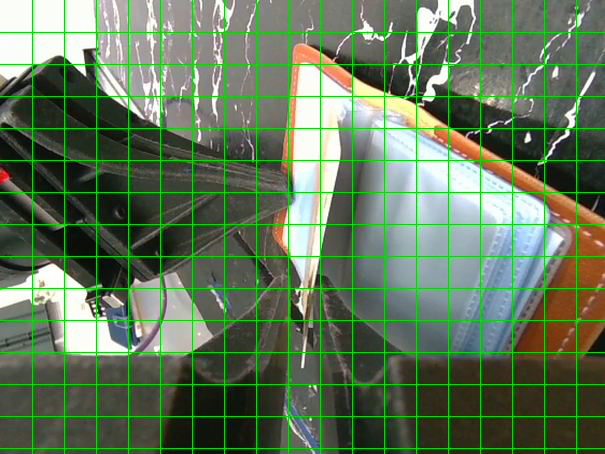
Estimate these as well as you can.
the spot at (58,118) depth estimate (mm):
167
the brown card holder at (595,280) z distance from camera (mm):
94
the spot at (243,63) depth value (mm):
238
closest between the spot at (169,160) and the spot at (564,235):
spot at (564,235)
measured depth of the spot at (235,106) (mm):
258
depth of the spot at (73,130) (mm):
169
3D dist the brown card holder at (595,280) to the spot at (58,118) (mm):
187
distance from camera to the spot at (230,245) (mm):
317
